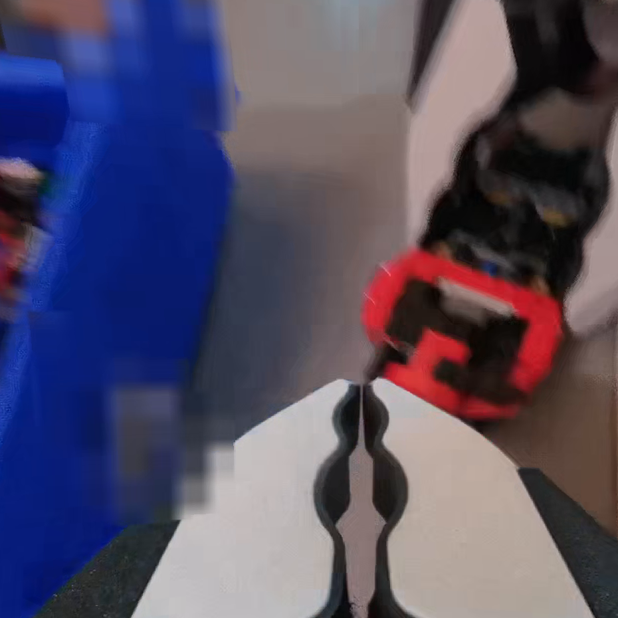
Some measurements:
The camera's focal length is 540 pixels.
Prompt: Of the spot at pixel [598, 122] and the spot at pixel [362, 482], which has the smaller depth?
Response: spot at pixel [362, 482]

Prompt: Estimate the distance between the camera and the spot at pixel [510, 210]. Use centimetres.
Response: 22.9

Prompt: Can you tell how far the spot at pixel [339, 377] is from the camera? Use centimetres.
Response: 21.7

Prompt: What's nearer the camera in this picture, the spot at pixel [247, 258] or the spot at pixel [121, 221]?
Response: spot at pixel [121, 221]

Prompt: Report the depth value at the spot at pixel [359, 260]. Use centimetres.
Response: 24.0

Prompt: Distance between the spot at pixel [121, 221] and the spot at pixel [359, 260] please
Use centimetres.
Response: 10.5

